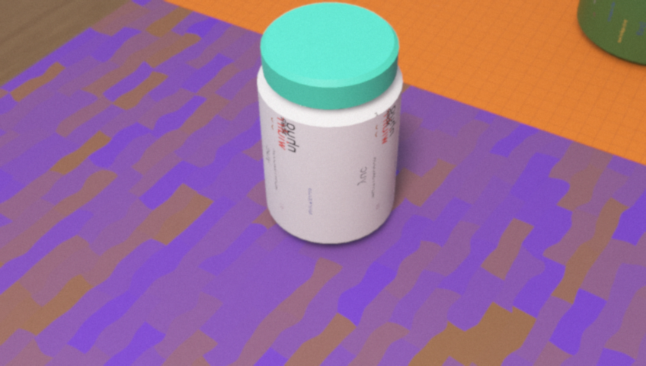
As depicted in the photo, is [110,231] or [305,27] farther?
[110,231]

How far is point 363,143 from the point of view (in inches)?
13.82

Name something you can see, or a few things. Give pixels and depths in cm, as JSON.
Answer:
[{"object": "jar", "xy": [330, 120], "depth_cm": 34.0}]

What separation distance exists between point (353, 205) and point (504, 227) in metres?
0.08

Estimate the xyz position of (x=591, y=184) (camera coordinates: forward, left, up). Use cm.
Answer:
(42.4, -13.2, -0.1)

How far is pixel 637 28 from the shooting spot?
467mm

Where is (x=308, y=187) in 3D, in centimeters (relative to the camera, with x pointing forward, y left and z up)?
(36.7, 0.6, -0.2)

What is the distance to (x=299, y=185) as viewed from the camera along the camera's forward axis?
368 mm

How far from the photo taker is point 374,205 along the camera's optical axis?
15.09 inches

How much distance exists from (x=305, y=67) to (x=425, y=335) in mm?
123

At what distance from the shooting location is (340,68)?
1.096ft

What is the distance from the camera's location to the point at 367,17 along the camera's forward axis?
0.36m

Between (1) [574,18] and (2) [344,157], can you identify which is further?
(1) [574,18]

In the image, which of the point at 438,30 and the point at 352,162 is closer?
the point at 352,162

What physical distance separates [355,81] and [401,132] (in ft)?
0.41

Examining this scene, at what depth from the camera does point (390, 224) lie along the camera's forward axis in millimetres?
407

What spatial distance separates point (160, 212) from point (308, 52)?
0.12m

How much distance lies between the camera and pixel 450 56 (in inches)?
19.51
